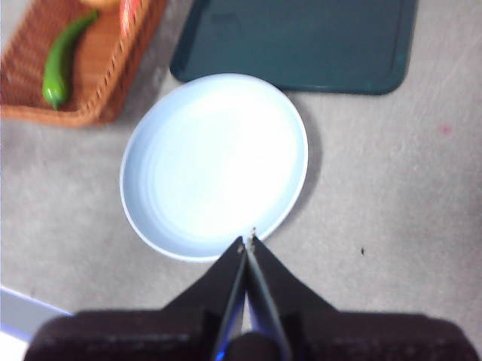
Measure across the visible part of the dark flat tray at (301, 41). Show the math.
Real span ≈ 26.8 cm
Opposite edges: (176, 47), (410, 47)
Apparent span = 410 − 176 = 234 px
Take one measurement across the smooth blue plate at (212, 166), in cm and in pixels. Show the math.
Real span ≈ 20.1 cm
Opposite edges: (123, 206), (303, 126)
Apparent span = √((303 − 123)² + (206 − 126)²) = 197 px
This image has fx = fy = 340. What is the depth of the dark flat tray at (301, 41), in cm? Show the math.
Distance from the camera = focal length × real span ÷ apparent span = 340 × 26.8 ÷ 234 = 38.9 cm
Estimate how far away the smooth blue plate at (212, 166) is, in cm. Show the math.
Distance from the camera = focal length × real span ÷ apparent span = 340 × 20.1 ÷ 197 = 34.7 cm
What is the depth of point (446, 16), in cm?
34.0
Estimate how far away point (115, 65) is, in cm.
36.9
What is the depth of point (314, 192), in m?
0.320
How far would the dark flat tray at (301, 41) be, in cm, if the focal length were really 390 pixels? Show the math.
Distance from the camera = focal length × real span ÷ apparent span = 390 × 26.8 ÷ 234 = 44.7 cm
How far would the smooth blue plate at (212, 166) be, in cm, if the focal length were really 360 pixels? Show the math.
Distance from the camera = focal length × real span ÷ apparent span = 360 × 20.1 ÷ 197 = 36.7 cm
